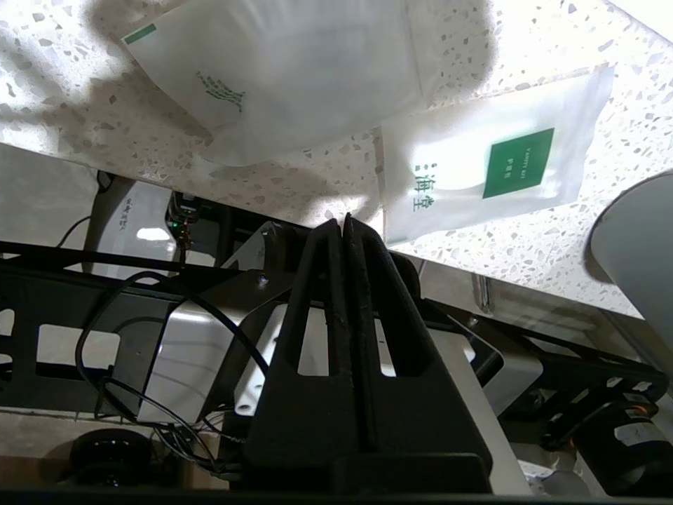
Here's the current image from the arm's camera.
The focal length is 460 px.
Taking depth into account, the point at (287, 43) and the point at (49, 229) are 46 inches apart.
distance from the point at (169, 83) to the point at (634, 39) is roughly 7 inches
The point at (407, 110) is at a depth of 7 inches.
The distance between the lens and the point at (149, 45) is 5 inches.
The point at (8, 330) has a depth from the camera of 12 inches.
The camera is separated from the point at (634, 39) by 7 inches.
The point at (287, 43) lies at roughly 6 inches from the camera.
